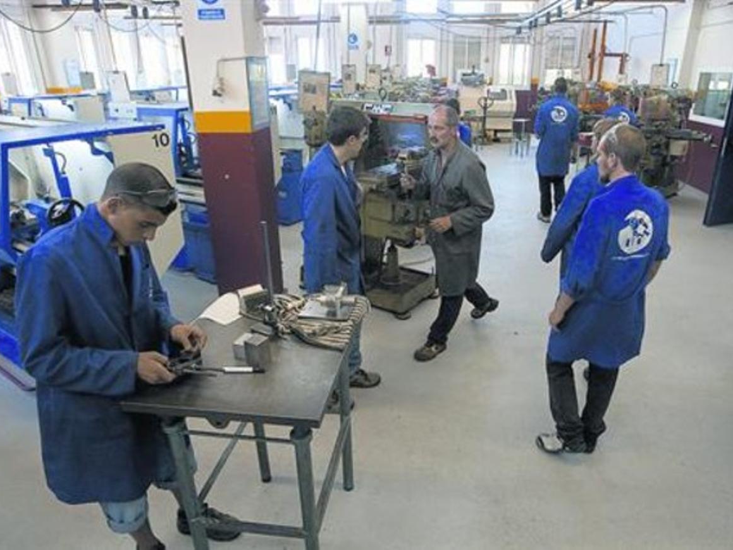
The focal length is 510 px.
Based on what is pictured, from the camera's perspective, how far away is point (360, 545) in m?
1.91

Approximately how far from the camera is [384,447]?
241 centimetres

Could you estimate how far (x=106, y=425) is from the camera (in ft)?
4.62

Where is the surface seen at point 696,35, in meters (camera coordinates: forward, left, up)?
(7.62, -4.89, 3.54)

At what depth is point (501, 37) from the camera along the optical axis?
13.3 m

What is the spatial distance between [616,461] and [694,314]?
1867 millimetres

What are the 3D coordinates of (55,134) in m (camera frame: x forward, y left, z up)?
(2.73, 1.66, 0.75)

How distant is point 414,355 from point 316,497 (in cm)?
125

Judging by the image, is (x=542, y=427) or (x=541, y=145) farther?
(x=541, y=145)

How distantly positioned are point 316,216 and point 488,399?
136cm

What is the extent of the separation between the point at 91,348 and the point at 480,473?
5.48 ft

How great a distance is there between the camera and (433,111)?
277 cm

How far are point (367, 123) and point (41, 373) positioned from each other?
189 centimetres

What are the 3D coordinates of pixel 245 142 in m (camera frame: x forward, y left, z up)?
(3.30, 0.78, 0.85)

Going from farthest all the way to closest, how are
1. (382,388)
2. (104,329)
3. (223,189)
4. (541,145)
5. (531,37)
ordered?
1. (531,37)
2. (541,145)
3. (223,189)
4. (382,388)
5. (104,329)

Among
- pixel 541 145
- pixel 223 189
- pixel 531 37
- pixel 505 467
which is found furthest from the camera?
pixel 531 37

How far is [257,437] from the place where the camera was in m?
1.59

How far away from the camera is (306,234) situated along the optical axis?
2.38 meters

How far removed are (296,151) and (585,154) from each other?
538 cm

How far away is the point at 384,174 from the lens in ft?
11.2

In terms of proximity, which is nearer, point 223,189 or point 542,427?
point 542,427

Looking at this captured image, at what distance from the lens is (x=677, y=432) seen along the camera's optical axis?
97.5 inches

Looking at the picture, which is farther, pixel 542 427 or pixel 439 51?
pixel 439 51
